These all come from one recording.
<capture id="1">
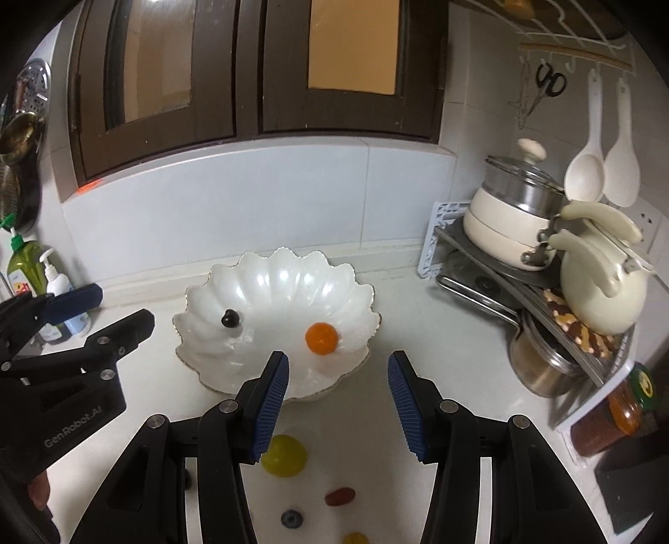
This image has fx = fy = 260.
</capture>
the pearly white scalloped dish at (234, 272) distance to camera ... 413 millimetres
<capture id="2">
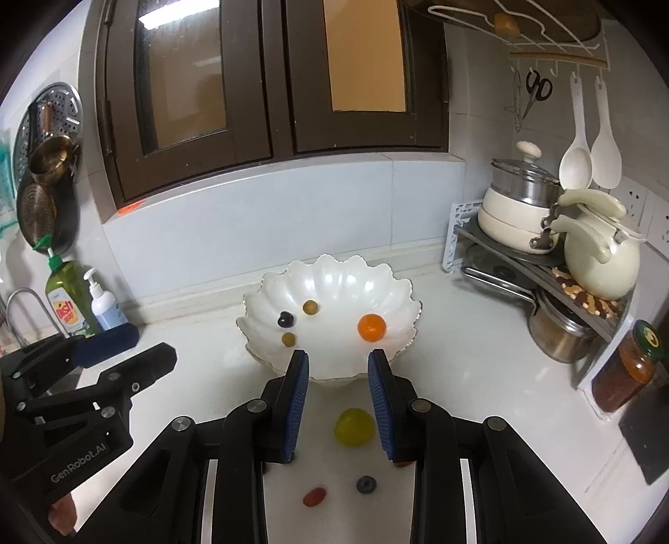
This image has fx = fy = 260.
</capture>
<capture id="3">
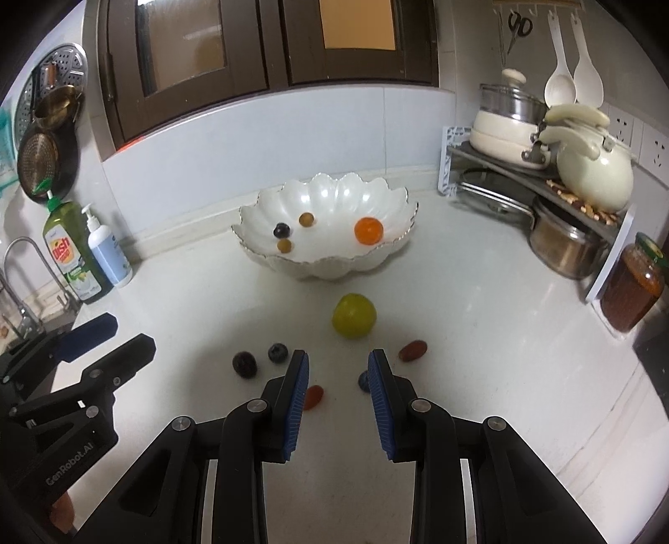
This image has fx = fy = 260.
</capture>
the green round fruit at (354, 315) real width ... 45 millimetres
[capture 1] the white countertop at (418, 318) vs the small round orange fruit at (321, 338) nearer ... the small round orange fruit
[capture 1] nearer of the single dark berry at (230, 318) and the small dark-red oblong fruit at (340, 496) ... the small dark-red oblong fruit
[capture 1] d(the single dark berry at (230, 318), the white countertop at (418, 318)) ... 308 millimetres
